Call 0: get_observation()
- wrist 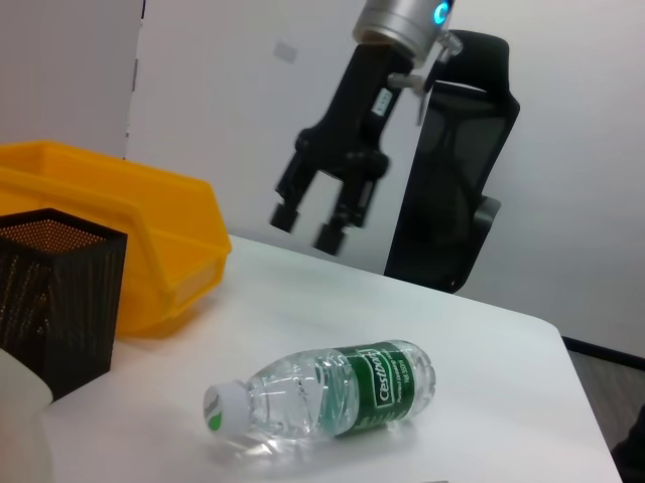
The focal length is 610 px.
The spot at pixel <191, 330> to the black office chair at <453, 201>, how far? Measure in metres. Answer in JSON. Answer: {"estimate_m": 1.83}
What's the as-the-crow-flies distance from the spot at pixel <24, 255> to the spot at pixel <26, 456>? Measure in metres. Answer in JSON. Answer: {"estimate_m": 0.14}
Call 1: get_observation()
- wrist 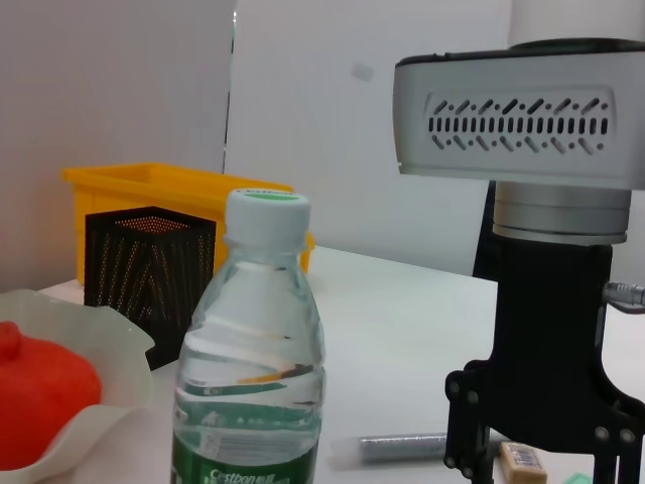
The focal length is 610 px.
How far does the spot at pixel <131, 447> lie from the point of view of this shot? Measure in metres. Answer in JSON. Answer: {"estimate_m": 0.37}
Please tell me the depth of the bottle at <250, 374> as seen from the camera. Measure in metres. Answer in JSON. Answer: {"estimate_m": 0.22}
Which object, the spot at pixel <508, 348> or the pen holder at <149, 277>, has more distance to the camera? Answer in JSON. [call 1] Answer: {"estimate": "pen holder at <149, 277>"}
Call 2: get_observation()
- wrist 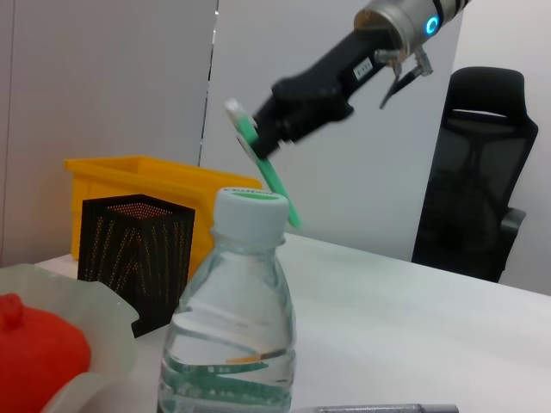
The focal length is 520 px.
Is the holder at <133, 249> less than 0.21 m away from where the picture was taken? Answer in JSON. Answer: {"estimate": false}
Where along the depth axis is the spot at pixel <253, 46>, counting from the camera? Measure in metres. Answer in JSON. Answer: {"estimate_m": 0.89}
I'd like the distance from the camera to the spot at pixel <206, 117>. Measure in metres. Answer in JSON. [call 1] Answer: {"estimate_m": 0.89}
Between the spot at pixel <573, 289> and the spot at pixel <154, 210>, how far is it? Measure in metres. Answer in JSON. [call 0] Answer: {"estimate_m": 2.29}
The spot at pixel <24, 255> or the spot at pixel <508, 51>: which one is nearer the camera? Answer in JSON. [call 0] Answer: {"estimate": "spot at pixel <24, 255>"}
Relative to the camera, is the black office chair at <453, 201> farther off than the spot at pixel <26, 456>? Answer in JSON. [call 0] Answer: {"estimate": true}
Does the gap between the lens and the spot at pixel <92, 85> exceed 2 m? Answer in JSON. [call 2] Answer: {"estimate": false}
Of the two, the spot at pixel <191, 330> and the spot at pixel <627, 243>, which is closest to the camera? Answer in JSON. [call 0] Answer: {"estimate": "spot at pixel <191, 330>"}
